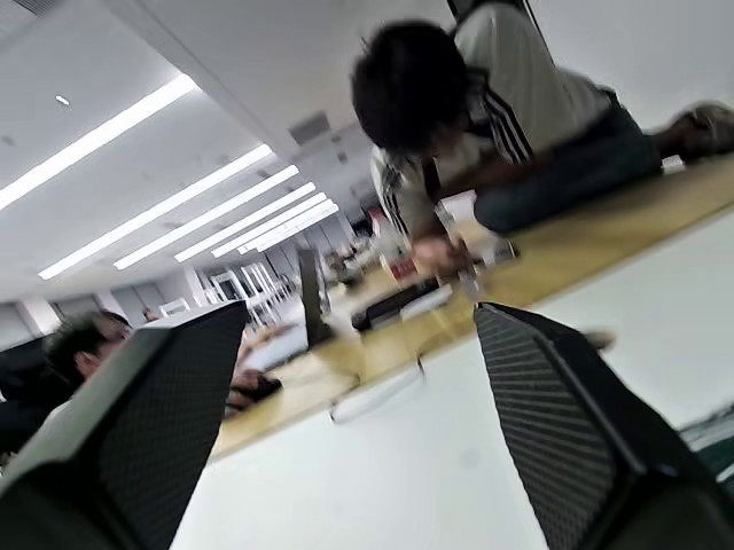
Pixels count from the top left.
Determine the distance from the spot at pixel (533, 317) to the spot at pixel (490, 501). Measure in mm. Between the spot at pixel (533, 317) and the spot at pixel (490, 501), the distance is 181 millimetres.
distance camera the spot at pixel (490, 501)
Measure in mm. The depth at the spot at pixel (490, 501) is 208 millimetres.
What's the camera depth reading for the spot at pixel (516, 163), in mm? The spot at pixel (516, 163) appears at a camera distance of 838 millimetres.
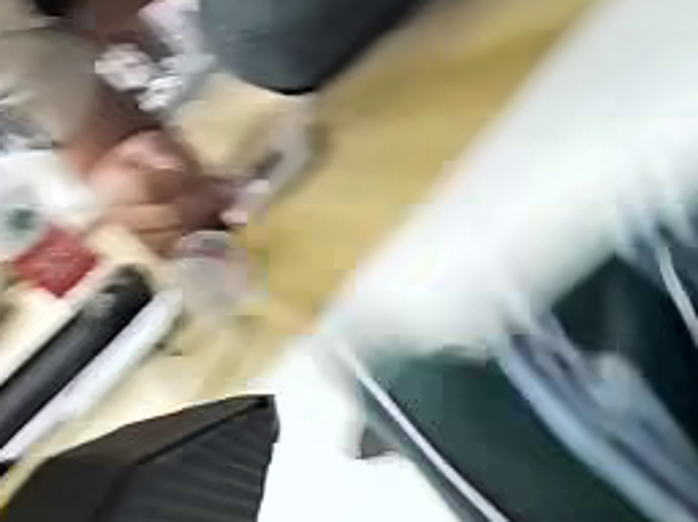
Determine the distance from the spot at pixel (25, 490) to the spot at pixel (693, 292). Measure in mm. Between the spot at pixel (25, 490) and the spot at pixel (693, 292), the distance is 73 millimetres.
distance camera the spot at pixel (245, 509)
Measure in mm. The depth at the spot at pixel (245, 509) is 92 millimetres.
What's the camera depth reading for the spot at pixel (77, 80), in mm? The spot at pixel (77, 80) appears at a camera distance of 902 millimetres.
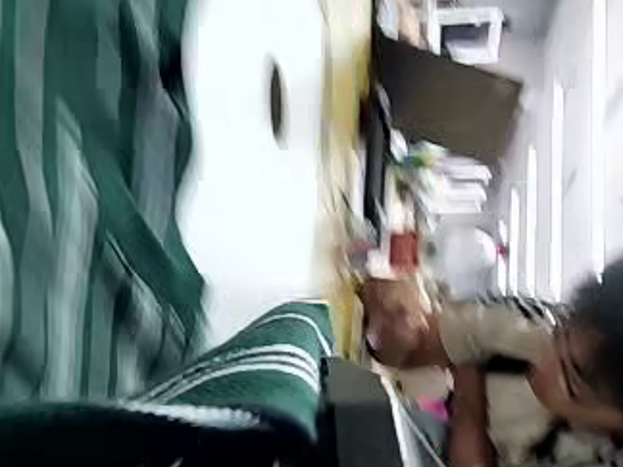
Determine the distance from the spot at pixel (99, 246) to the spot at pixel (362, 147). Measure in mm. Between the spot at pixel (99, 246) and the spot at pixel (362, 147), the distance is 630 millimetres.
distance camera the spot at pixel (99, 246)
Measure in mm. The depth at the spot at pixel (99, 246) is 185 millimetres.
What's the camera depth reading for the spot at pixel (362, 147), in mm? The spot at pixel (362, 147) appears at a camera distance of 790 millimetres.
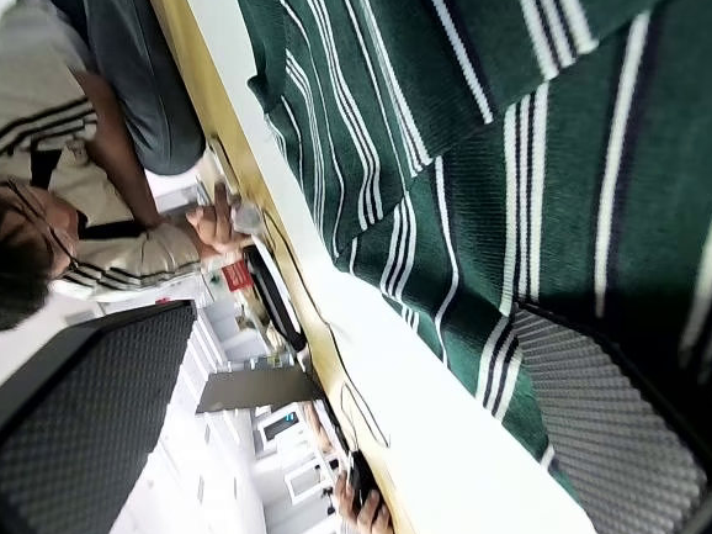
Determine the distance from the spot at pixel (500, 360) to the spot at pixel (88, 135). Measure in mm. Between the spot at pixel (500, 360) and the spot at pixel (88, 135), the distance is 831 millimetres.
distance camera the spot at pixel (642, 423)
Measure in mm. The depth at the spot at pixel (642, 423) is 50 millimetres.
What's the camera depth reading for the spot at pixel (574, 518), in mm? The spot at pixel (574, 518) appears at a camera distance of 111 millimetres.
